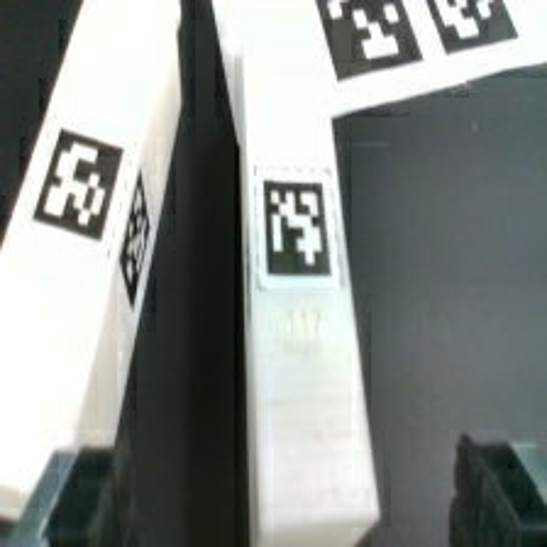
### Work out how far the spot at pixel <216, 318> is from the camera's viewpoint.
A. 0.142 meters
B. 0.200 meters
A

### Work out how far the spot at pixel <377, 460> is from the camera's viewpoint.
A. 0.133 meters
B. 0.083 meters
A

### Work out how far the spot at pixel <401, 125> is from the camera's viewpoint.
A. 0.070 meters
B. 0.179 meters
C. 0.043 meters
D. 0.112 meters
B

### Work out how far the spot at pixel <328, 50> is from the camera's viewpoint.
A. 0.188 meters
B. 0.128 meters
A

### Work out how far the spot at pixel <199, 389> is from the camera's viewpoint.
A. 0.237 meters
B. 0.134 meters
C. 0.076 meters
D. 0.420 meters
B

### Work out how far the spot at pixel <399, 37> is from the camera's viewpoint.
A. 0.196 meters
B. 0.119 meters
A

